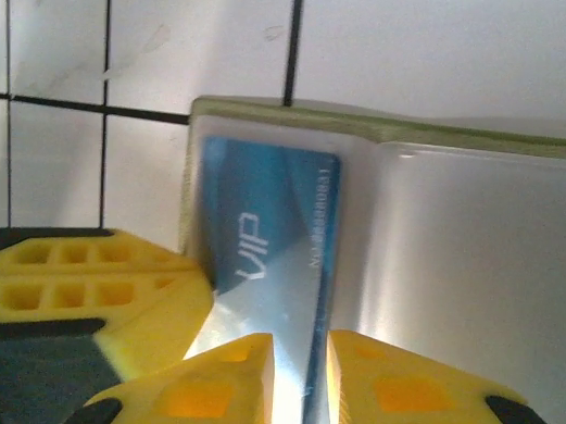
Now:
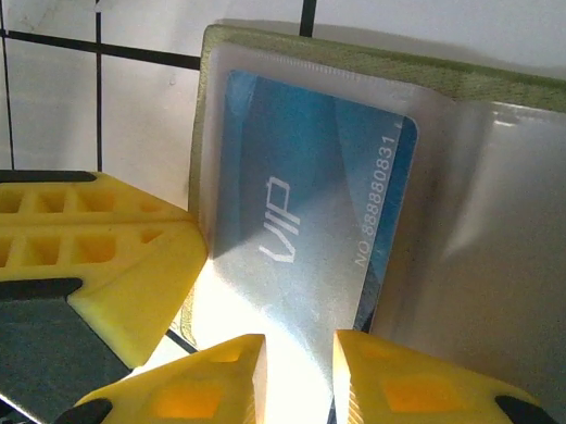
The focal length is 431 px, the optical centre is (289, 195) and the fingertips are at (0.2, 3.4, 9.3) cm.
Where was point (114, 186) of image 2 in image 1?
[129, 240]
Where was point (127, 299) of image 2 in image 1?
[144, 336]
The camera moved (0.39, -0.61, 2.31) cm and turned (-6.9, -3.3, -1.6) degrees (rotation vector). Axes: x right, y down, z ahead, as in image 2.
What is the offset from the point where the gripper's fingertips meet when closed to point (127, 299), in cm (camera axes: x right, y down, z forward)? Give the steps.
Same point in image 1: (144, 336)
Lens distortion: small
Without the rotation = (144, 336) rotated by (6.9, 3.3, 1.6) degrees = (172, 275)
Parallax in x = 172 − 127 = 45 px
Pixels from centre = 172 − 289 = -117 px
Depth = (focal length × move right − pixels from centre × move ahead) / parallax = (431 × 0.39 − (-117) × 2.31) / 45 = (168.09 − (-270.27)) / 45 = 438.36 / 45 = 9.7 cm
Right of the camera = (x − centre x) × depth / focal length = (127 − 289) × 9.7 / 431 = -3.6 cm
Down from the camera = (y − centre y) × depth / focal length = (299 − 195) × 9.7 / 431 = 2.3 cm
From the fingertips = (right, down, depth) − fingertips = (-3.6, 2.3, 9.7) − (0.2, 3.4, 9.3) = (-3.8, -1.1, 0.4) cm
Would the fingertips close on that exact spot? maybe
